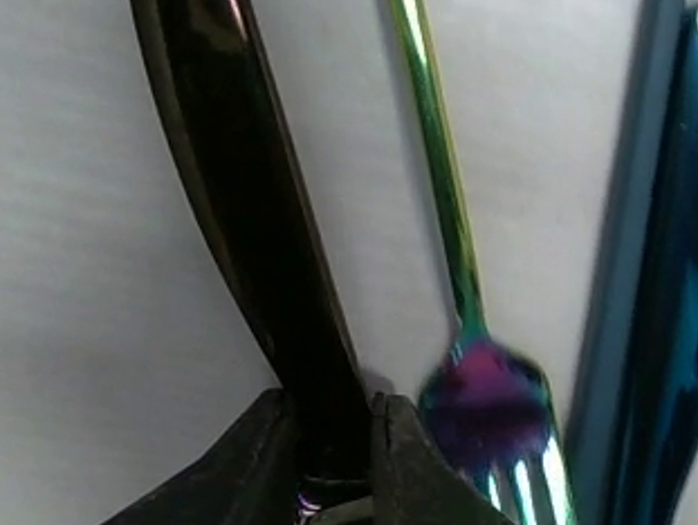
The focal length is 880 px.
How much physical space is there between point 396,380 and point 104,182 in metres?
0.056

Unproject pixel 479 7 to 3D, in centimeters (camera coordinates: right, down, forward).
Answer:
(1.9, -3.6, 12.7)

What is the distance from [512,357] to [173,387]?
2.21 inches

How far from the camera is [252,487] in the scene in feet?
0.323

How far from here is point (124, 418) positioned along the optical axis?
0.145 metres

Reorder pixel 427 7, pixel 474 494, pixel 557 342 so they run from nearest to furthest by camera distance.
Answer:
pixel 474 494 < pixel 427 7 < pixel 557 342

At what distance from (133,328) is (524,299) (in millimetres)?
63

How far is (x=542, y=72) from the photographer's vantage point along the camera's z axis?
0.131 meters

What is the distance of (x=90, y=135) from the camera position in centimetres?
12.8

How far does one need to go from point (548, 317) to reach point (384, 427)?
3.9 cm

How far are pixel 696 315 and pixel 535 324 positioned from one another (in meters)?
0.026

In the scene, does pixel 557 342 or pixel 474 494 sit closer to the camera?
pixel 474 494

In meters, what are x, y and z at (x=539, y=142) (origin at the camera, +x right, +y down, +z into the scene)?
(0.029, -0.018, 0.135)

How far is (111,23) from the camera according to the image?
4.85 inches

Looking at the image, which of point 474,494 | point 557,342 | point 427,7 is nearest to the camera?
point 474,494

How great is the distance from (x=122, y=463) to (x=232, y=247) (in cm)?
4.6

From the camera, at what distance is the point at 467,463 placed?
0.149m

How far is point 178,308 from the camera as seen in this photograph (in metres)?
0.139

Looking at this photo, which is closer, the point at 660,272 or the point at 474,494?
the point at 474,494

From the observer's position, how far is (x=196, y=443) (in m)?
0.148

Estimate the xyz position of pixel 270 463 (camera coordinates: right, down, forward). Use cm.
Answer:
(-1.0, 2.5, 10.8)

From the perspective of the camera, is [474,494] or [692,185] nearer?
[474,494]

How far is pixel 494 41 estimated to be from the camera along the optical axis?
0.129 metres
